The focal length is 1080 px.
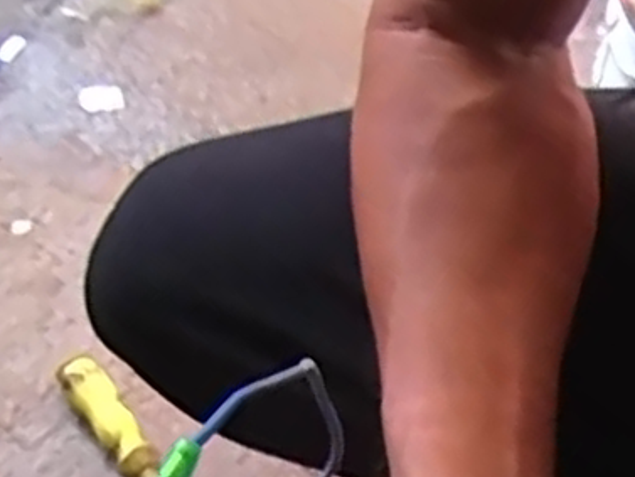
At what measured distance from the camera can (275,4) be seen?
1.474 meters

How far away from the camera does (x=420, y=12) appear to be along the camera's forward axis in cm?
40.1

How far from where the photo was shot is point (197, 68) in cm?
135.7

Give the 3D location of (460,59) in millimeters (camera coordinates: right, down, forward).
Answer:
(53, -66, 396)

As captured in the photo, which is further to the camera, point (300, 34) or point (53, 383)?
point (300, 34)

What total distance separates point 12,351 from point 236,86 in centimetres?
62.1

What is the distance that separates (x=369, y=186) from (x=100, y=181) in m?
0.626

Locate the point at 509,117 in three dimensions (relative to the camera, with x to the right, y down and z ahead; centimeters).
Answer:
(7.1, -4.5, 39.9)

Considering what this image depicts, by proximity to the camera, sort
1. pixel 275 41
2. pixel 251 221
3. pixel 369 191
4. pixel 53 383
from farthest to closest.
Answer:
pixel 275 41
pixel 53 383
pixel 251 221
pixel 369 191

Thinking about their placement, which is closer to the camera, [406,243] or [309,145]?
[406,243]

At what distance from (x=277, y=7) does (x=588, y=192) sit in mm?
1103

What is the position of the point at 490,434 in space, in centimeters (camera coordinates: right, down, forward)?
(5.8, 6.6, 36.6)

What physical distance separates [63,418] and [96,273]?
0.980ft

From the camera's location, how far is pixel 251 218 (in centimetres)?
49.6

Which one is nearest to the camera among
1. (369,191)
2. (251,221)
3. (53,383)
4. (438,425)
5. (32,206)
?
(438,425)

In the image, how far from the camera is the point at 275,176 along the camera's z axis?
19.79 inches

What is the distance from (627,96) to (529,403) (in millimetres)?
172

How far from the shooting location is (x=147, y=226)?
0.498m

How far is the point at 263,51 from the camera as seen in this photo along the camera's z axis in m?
1.396

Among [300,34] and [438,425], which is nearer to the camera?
[438,425]

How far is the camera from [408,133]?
0.399m

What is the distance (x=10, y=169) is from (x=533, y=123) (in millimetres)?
680

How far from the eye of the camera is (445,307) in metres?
0.382
